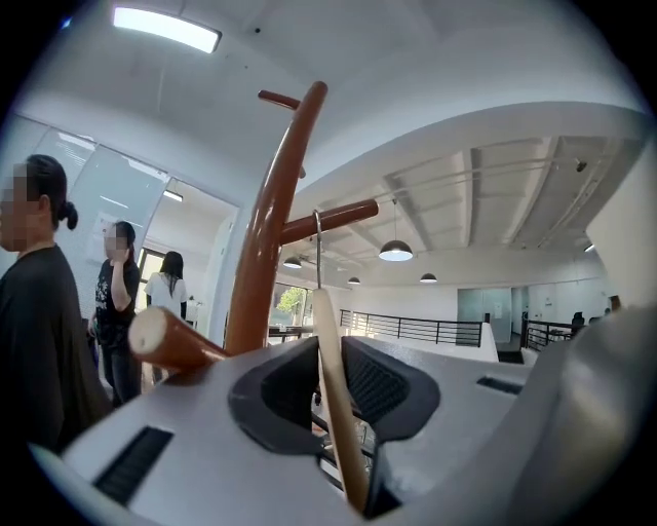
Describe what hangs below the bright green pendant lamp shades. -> The pendant lamp shades aren't bright green; they look dark grey or black on the outside.
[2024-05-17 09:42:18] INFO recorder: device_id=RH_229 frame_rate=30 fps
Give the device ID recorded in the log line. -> RH_229
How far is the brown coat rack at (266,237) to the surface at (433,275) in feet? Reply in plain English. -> The straight-line distance between the brown coat rack at (266,237) and the surface at (433,275) is 17.8 ft.
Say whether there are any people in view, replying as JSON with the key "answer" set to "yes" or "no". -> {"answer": "yes"}
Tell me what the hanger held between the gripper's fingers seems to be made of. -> Wood, with a metal hook
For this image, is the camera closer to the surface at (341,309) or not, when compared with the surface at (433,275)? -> No
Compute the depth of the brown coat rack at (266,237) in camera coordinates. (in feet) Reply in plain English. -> The brown coat rack at (266,237) sits 0.4 ft from the camera.
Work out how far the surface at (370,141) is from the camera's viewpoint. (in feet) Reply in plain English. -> The surface at (370,141) lies at roughly 2.5 ft from the camera.
